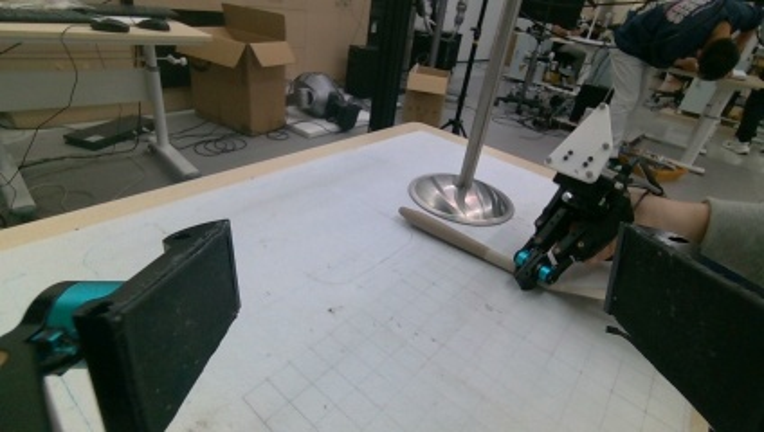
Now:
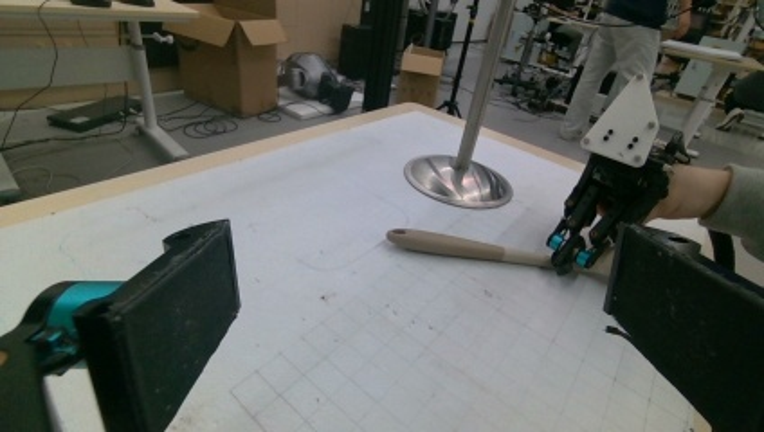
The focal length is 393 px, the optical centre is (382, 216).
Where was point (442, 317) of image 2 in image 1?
[444, 330]
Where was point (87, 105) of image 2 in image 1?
[102, 124]
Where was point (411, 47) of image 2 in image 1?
[417, 67]
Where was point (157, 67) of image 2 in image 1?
[170, 87]
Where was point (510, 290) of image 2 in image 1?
[511, 304]
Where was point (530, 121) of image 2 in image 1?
[535, 139]
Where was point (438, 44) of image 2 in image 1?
[443, 63]
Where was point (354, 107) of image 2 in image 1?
[360, 125]
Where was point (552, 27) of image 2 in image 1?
[555, 47]
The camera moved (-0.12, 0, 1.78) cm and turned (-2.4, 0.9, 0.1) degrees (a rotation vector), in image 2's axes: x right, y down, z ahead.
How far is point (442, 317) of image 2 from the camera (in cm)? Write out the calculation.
Match in image 1: (444, 330)
Lens distortion: small
Without the rotation = (444, 330) rotated by (2.4, -0.9, -0.1) degrees = (437, 312)
Shift in x = 437 - 442 = -5 px, too small to triangulate
Estimated depth: about 31.9 cm
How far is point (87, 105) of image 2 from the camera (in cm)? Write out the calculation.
Match in image 1: (102, 124)
Lens distortion: small
Without the rotation = (102, 124) rotated by (2.4, -0.9, -0.1) degrees = (89, 106)
Shift in x = 89 - 87 = 2 px, too small to triangulate
Estimated depth: about 195.9 cm
